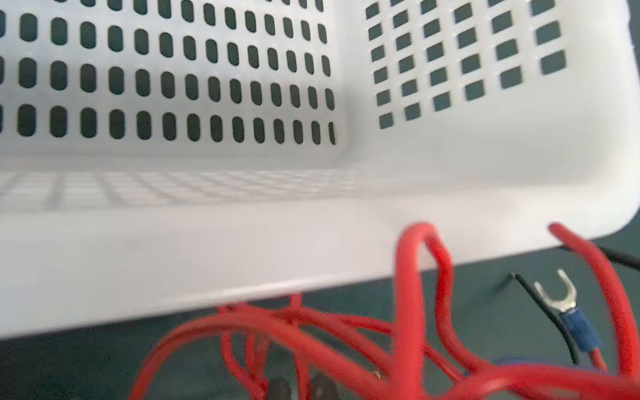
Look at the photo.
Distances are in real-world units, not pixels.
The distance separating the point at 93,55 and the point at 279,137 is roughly 80 millimeters.
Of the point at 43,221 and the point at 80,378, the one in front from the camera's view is the point at 43,221.
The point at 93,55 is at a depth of 147 millimeters.
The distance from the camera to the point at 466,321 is 230 millimeters.
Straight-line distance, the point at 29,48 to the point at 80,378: 107 millimeters.
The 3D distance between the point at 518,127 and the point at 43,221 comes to 149 millimeters.
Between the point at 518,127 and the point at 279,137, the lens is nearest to the point at 518,127.
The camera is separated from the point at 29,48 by 137 millimeters.
